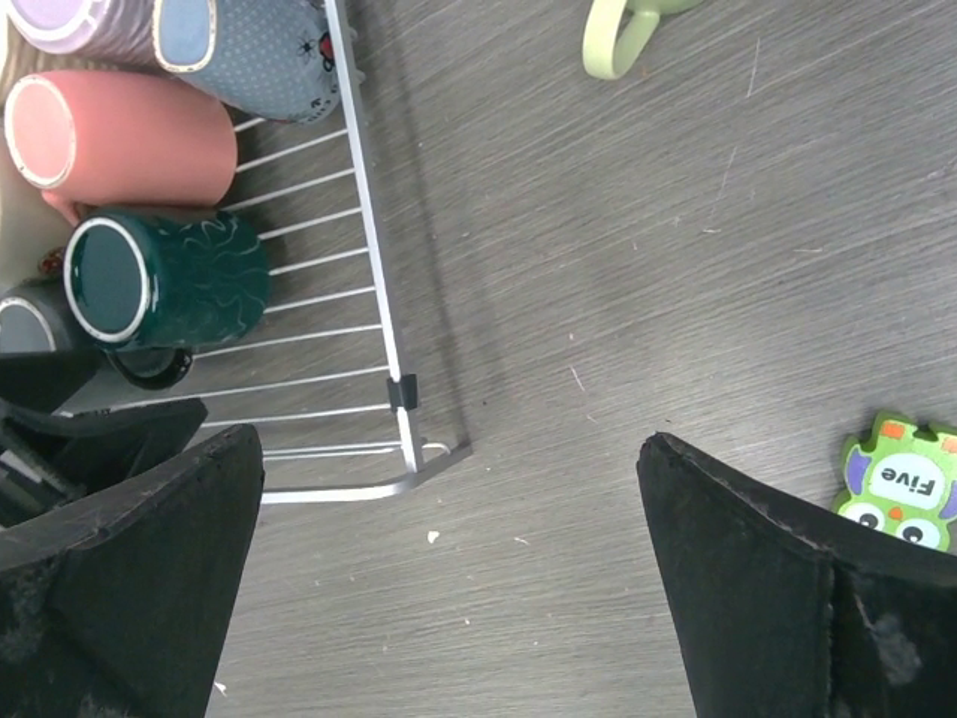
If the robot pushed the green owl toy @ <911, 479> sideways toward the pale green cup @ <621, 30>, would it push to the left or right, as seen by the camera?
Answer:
left
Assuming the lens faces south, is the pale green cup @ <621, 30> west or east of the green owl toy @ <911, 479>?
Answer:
east
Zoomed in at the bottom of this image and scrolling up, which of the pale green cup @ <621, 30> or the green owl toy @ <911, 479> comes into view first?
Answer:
the green owl toy
